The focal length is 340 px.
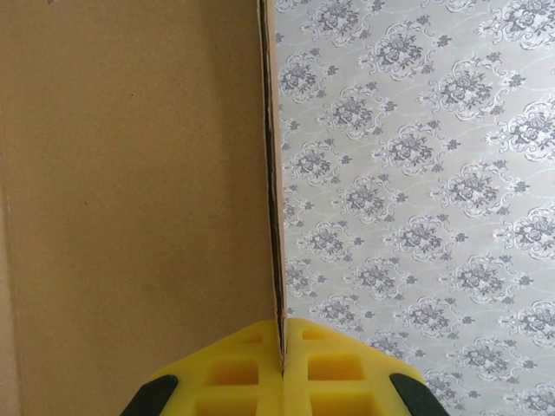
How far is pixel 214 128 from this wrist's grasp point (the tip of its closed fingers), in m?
0.07

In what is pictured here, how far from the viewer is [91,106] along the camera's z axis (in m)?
0.12

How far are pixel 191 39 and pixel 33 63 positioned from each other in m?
0.06

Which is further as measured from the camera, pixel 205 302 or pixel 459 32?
pixel 459 32

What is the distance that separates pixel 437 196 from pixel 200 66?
38.2 cm

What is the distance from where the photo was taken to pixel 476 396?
1.532ft

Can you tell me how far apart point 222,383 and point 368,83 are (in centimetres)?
41.6

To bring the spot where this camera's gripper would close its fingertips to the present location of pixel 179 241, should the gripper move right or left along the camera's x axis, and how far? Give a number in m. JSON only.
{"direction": "left", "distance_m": 0.038}

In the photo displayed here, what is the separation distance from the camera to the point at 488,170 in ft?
1.28

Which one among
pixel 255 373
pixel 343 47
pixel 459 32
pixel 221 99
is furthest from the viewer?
pixel 343 47

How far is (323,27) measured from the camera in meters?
0.42

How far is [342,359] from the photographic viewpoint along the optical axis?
0.07 metres

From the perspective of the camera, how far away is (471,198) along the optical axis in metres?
0.41

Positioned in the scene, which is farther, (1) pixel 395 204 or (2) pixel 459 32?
(1) pixel 395 204

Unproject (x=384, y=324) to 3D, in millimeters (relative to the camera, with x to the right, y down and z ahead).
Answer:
(156, 171, 497)

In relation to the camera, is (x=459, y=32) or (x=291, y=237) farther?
(x=291, y=237)

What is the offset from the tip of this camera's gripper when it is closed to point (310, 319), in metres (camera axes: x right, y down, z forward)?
(0.051, 0.144, 0.453)

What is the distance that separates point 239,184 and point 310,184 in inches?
14.76

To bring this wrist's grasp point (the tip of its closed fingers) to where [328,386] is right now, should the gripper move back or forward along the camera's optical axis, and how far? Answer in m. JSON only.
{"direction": "back", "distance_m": 0.033}

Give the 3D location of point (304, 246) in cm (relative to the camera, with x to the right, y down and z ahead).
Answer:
(4.0, 5.8, 51.6)

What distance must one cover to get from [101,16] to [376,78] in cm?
36.0

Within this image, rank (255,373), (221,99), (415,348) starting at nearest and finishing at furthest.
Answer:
(255,373) < (221,99) < (415,348)

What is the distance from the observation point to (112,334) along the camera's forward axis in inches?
5.35

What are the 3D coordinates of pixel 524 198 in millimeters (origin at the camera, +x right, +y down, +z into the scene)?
(280, -12, 383)

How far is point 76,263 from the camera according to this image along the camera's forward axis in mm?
134

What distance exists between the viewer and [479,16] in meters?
0.36

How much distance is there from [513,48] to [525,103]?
59 mm
